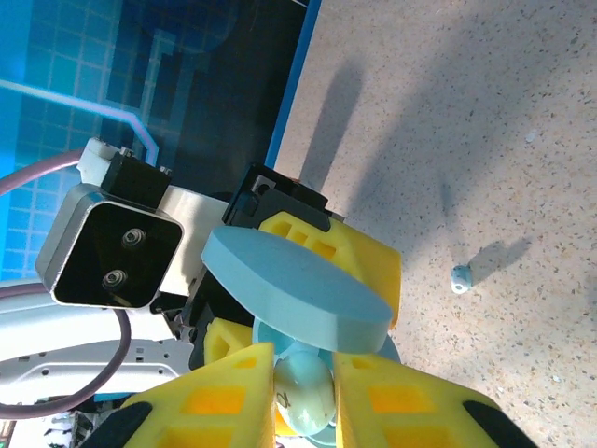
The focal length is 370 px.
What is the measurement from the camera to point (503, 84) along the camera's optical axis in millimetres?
307

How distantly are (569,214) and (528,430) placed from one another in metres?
0.152

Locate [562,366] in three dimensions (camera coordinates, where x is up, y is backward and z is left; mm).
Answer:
(-91, -238, -173)

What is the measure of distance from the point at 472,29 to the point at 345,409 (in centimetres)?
38.6

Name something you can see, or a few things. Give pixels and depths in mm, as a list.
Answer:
- earbud (303, 387): 84 mm
- open lid (293, 285): 78 mm

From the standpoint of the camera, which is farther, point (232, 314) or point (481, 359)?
point (481, 359)

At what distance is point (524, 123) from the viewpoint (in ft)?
0.937

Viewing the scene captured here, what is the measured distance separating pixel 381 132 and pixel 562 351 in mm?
286

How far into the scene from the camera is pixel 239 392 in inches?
2.74

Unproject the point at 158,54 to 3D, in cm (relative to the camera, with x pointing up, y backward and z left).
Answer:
(29.4, -61.4, 24.0)

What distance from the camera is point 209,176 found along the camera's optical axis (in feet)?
2.361

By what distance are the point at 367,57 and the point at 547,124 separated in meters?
0.278

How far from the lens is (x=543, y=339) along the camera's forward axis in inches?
9.84

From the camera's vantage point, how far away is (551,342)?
0.804 ft

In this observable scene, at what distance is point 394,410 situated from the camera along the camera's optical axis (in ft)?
0.230

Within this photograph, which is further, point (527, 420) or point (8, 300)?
point (8, 300)

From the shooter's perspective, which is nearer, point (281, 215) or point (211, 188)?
point (281, 215)

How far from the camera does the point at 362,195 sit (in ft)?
1.469
